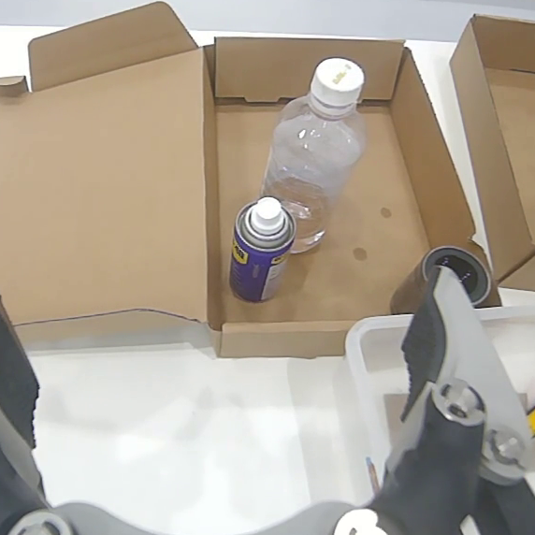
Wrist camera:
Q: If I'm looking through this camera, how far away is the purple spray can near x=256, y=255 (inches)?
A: 13 in
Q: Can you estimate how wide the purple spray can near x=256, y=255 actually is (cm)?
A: 4 cm
